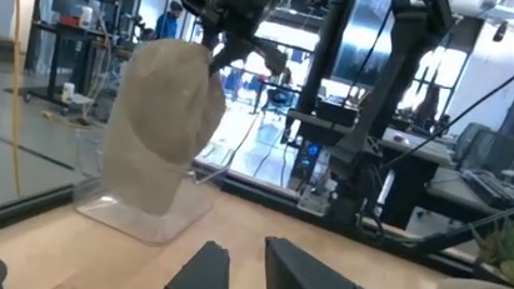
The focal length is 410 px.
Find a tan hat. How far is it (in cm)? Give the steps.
Pixel: (170, 98)
Edge pixels: (125, 201), (195, 44)
Size in pixels = sqrt((195 - 125)^2 + (201 - 44)^2) = 172 px
Physical size ≈ 22.0 cm
Depth = focal length * physical size / size in pixels = 410 * 22.0 / 172 = 52.4 cm
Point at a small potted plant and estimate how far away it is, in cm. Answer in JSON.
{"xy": [512, 244], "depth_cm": 61.4}
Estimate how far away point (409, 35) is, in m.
0.655
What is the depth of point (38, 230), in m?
0.472
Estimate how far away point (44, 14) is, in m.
4.704
